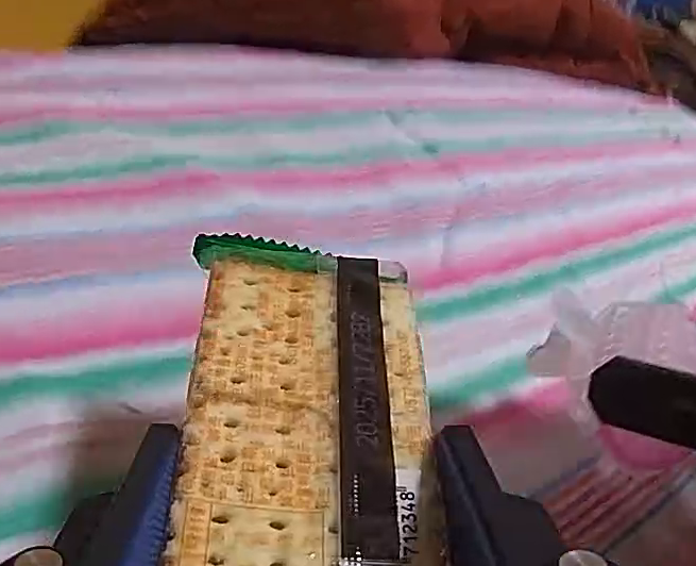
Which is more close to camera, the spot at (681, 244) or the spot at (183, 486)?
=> the spot at (183, 486)
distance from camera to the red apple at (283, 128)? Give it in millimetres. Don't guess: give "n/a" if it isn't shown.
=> n/a
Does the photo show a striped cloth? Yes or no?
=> yes
